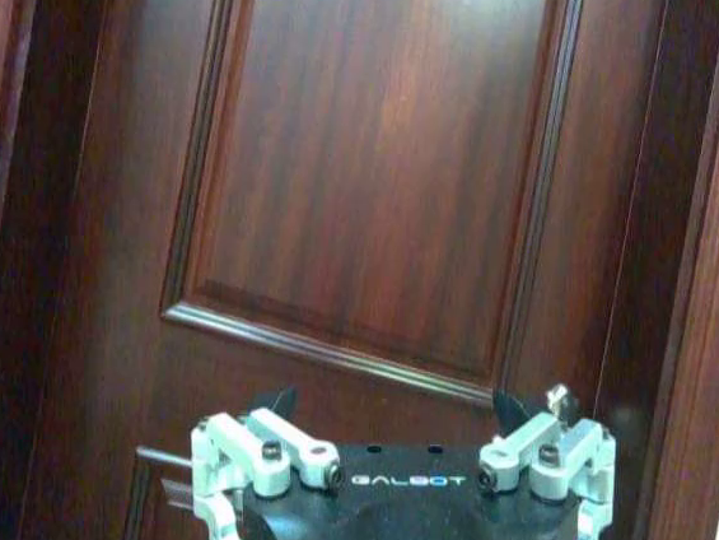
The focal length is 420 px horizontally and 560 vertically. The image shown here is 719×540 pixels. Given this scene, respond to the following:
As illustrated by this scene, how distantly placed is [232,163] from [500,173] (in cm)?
32.2

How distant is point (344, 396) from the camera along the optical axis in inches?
19.40

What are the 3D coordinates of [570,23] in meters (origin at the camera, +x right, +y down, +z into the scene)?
(0.264, -0.231, 0.500)

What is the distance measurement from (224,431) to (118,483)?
0.434m

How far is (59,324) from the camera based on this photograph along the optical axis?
46.6cm

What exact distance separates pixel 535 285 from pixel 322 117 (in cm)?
30.2

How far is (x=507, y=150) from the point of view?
0.500 meters

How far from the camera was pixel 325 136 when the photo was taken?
0.489m

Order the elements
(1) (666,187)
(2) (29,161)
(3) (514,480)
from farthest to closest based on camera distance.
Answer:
(1) (666,187), (2) (29,161), (3) (514,480)

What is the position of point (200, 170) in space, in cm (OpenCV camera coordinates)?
(-18.2, -8.6, 48.0)

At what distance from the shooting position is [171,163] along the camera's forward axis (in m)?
0.476

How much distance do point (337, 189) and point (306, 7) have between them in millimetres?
164

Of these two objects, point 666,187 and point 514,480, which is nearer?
point 514,480

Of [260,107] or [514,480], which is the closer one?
[514,480]

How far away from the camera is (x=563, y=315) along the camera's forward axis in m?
0.508

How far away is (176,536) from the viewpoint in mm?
487

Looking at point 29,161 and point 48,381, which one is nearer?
point 29,161

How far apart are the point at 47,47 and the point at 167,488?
36.3 cm

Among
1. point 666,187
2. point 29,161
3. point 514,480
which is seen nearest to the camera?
point 514,480

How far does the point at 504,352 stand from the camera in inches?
19.92

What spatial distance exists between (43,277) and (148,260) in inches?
3.77

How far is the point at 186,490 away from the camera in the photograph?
1.596 ft

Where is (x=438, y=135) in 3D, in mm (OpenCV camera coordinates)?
(97, -122, 496)
